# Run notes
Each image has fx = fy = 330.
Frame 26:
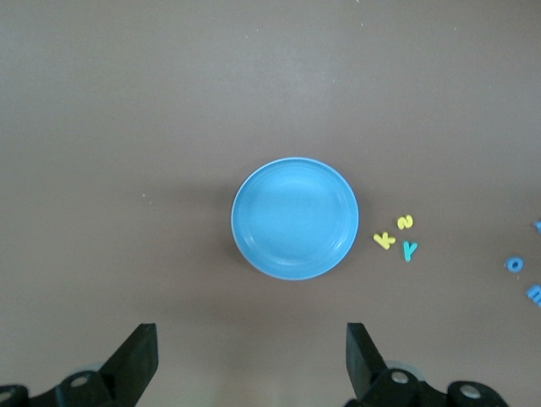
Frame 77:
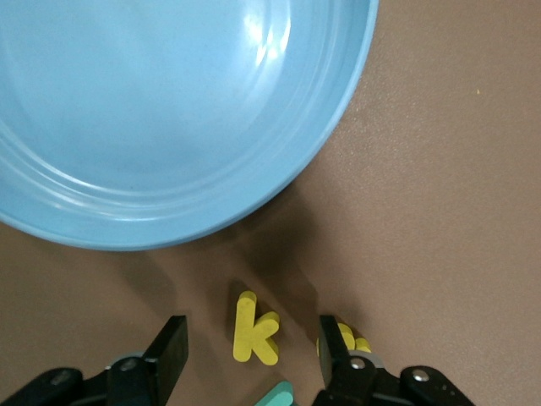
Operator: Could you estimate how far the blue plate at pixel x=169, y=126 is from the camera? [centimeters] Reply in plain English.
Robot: Around 14.4 centimetres.
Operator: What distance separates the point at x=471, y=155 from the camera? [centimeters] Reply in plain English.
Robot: 14.6 centimetres from the camera.
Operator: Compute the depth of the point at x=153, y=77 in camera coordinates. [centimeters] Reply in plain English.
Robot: 14.1 centimetres or so.
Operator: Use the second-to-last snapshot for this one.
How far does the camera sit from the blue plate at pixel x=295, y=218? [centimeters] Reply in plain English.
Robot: Close to 53.1 centimetres.
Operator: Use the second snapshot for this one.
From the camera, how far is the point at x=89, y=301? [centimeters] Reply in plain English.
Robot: It's 16.4 centimetres away.
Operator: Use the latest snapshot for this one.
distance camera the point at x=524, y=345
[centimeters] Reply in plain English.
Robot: That's 15.9 centimetres.
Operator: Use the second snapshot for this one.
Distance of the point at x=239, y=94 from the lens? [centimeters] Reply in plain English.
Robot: Depth: 14.0 centimetres.
